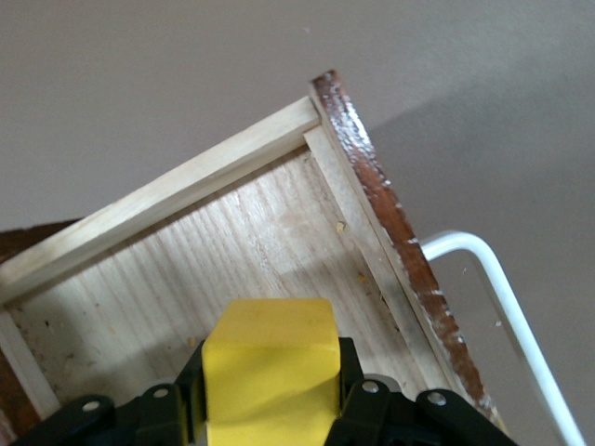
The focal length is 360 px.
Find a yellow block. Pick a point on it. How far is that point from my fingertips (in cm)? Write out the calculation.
Where the fingertips would meet: pixel (276, 355), depth ≈ 16.4 cm
Yellow block: pixel (271, 355), depth ≈ 12.5 cm
Forward = object depth - fingertip depth = 12.5 - 16.4 = -3.9 cm
Right of the fingertips ≈ 0.1 cm
Down from the fingertips ≈ -1.4 cm
Distance = √(forward² + right² + down²) = √((-3.9)² + 0.1² + (-1.4)²) = 4.1 cm
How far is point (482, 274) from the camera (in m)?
0.170
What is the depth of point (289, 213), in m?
0.200
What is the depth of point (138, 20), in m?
0.309
